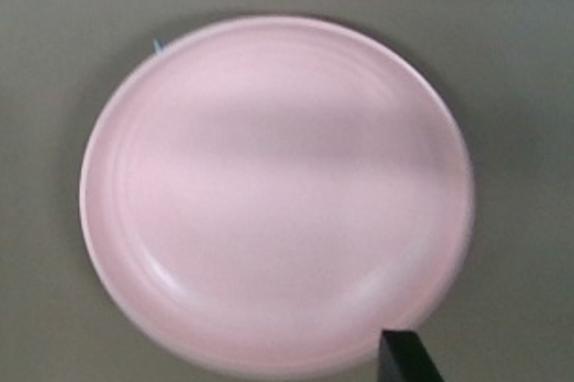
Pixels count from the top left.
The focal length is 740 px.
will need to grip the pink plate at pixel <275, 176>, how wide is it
Close to 20.5 centimeters.
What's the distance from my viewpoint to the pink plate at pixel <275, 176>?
The depth is 39.4 centimeters.
